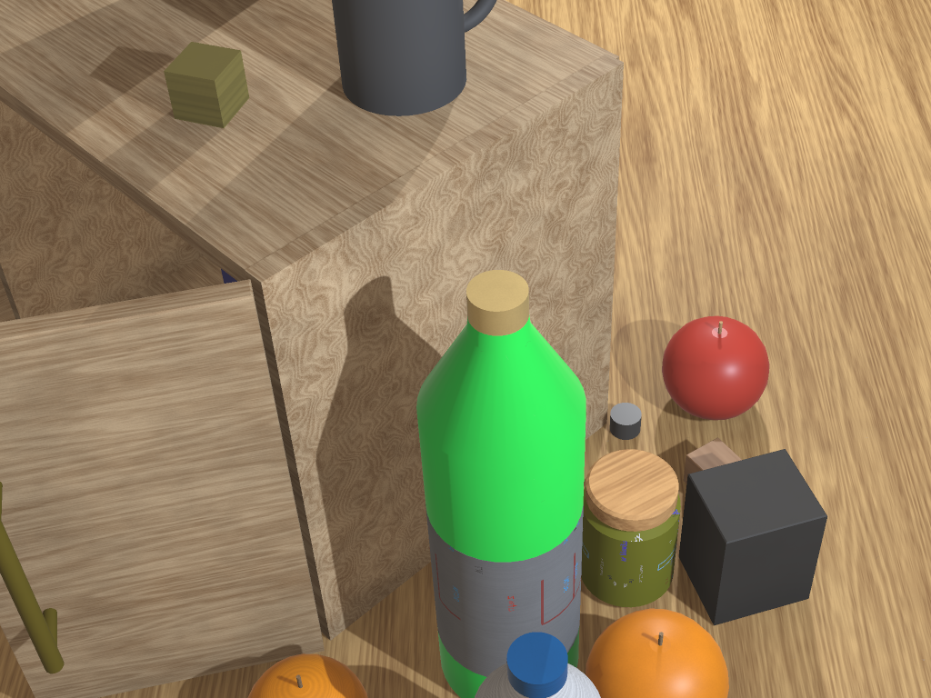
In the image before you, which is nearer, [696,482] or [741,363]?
[696,482]

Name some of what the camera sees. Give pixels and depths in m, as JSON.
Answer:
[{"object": "cube", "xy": [206, 84], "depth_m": 0.745}, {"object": "cap", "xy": [625, 421], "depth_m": 0.988}]

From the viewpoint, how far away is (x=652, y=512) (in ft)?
2.717

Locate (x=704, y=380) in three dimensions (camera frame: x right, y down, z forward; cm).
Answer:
(16.8, 2.2, 96.2)

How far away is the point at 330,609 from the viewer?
0.865 metres

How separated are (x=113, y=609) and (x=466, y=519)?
234mm

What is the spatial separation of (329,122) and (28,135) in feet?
1.015

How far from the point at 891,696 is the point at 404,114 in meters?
0.460

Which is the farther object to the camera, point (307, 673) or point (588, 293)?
point (588, 293)

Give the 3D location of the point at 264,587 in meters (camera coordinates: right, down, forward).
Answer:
(-0.120, 0.143, 0.818)

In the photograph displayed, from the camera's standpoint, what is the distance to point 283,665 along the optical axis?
79.8cm

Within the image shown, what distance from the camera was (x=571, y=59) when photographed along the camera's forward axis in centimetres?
79.9

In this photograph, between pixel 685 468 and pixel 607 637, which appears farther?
pixel 685 468

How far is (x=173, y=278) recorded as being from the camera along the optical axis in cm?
112.6

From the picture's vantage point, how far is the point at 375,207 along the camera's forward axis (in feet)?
2.317

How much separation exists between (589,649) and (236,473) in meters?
0.270

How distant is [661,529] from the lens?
0.841m

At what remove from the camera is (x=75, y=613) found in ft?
2.611
